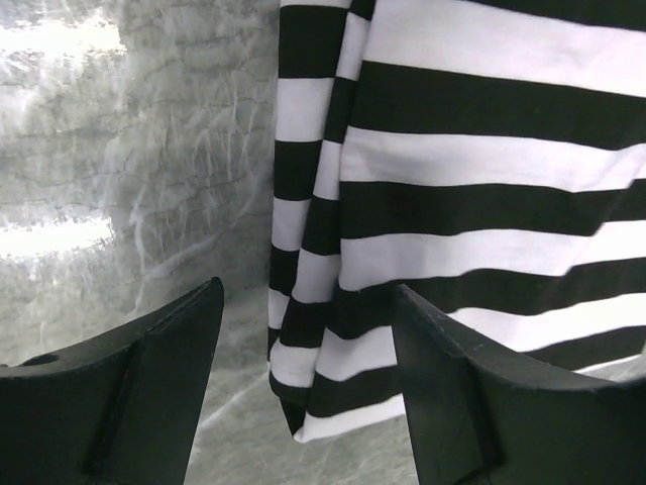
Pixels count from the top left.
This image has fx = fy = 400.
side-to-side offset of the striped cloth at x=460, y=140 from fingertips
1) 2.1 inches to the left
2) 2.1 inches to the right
2
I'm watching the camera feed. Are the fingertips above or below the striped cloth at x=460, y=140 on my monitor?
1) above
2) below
2
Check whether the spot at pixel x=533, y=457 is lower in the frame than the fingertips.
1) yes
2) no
1
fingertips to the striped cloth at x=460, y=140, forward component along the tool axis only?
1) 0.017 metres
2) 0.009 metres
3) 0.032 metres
3
